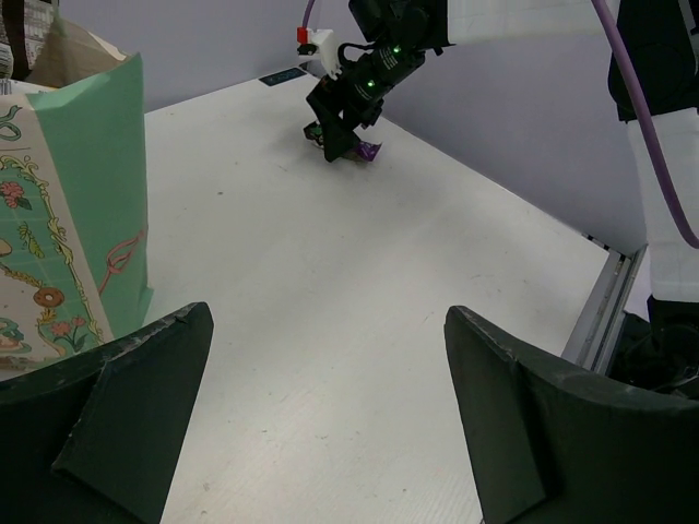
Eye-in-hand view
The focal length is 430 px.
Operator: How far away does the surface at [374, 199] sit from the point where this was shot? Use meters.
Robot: around 0.656 meters
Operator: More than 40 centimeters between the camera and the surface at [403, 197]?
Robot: yes
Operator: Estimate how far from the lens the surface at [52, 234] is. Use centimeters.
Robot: around 28.0 centimeters
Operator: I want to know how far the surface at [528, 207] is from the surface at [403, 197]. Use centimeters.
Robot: around 22.8 centimeters
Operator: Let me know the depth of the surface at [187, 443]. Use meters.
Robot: around 0.379 meters
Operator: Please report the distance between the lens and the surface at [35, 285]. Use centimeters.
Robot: around 30.4 centimeters
